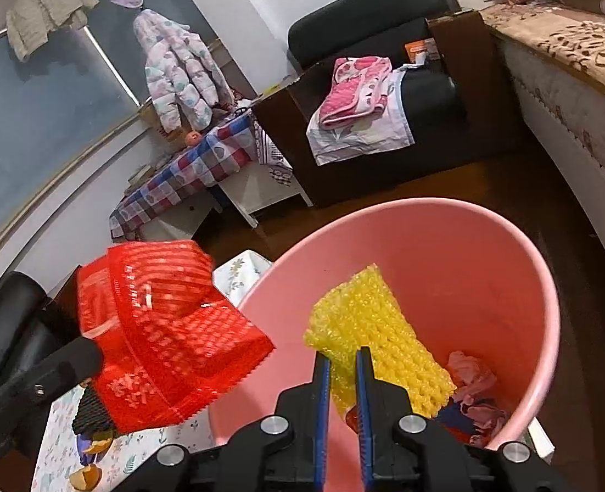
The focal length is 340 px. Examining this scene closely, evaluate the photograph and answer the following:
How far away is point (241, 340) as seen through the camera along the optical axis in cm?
15.2

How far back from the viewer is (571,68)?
37.6 cm

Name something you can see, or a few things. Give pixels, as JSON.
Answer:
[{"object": "round pink plastic bucket", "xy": [531, 306]}]

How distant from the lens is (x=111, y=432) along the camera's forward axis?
29.8 centimetres

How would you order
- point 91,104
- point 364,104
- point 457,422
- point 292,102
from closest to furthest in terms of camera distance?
point 457,422 → point 364,104 → point 292,102 → point 91,104

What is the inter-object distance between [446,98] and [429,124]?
0.11m

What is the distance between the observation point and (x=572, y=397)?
1.370ft

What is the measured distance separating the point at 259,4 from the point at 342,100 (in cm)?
98.3

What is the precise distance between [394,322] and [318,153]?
3.815 ft

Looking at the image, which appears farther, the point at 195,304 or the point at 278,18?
the point at 278,18

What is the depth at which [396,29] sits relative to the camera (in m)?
1.26

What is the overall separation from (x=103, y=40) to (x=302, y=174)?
2.11 metres

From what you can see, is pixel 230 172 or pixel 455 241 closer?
pixel 455 241

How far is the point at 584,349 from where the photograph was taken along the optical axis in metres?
0.46

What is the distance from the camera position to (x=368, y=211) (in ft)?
0.87

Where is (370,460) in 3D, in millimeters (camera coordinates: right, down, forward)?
(15, 49, 65)

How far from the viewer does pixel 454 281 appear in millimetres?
256

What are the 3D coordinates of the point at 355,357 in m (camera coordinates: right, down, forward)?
(0.018, 0.038, 0.111)
